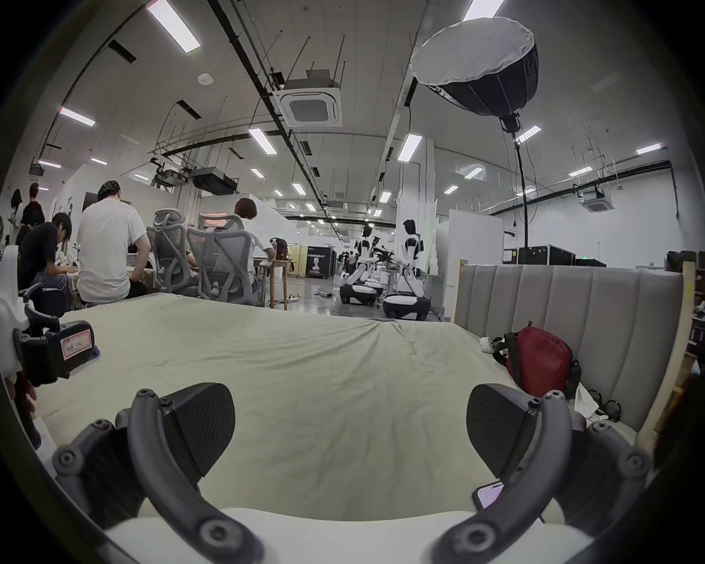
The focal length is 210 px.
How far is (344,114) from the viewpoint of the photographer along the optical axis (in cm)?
461.1

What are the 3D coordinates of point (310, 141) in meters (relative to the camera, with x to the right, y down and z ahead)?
(-1.461, -4.886, 6.114)

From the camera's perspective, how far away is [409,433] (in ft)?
0.990

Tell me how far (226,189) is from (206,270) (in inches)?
259.44

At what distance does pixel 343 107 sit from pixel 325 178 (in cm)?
360.2

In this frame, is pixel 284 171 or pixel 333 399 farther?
pixel 284 171

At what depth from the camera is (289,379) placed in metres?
0.453

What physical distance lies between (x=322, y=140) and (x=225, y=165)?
359.4cm

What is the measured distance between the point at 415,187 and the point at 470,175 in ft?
8.169

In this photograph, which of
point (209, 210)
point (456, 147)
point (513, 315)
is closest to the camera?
point (513, 315)

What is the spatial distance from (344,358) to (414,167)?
664.0 centimetres

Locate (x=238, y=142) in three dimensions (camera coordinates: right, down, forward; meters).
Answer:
(-3.926, -4.792, 5.427)

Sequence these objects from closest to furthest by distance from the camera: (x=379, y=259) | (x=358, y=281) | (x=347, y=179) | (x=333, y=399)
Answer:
(x=333, y=399) < (x=379, y=259) < (x=358, y=281) < (x=347, y=179)

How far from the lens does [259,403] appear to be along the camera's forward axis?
344 millimetres

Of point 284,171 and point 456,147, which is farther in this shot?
point 284,171

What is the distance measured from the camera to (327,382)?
1.533 feet

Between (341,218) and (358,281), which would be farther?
(341,218)

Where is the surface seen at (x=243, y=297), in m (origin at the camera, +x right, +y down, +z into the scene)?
(-0.851, 0.116, 1.485)

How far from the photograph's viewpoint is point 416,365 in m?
0.588

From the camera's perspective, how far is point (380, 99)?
3.832 meters

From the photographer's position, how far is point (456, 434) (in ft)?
0.942

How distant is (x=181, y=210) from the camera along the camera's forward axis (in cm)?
556.0

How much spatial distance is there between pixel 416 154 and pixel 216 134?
647.0 centimetres
